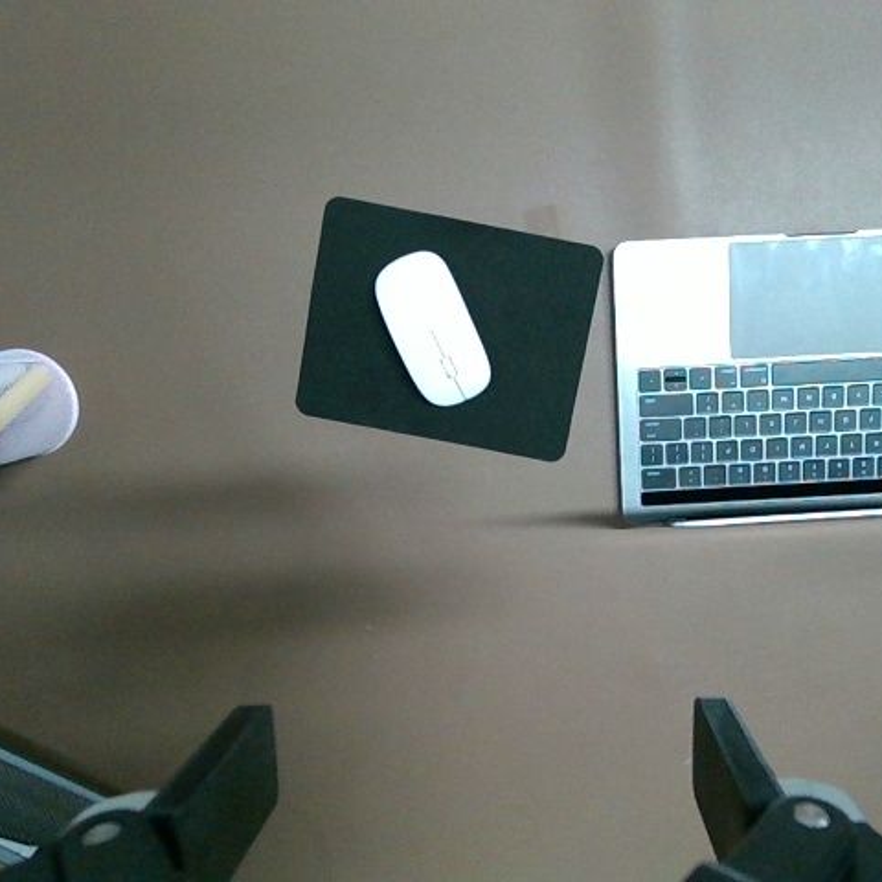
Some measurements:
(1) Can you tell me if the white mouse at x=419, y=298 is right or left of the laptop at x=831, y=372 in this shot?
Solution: left
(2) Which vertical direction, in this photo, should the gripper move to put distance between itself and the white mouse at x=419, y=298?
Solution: down
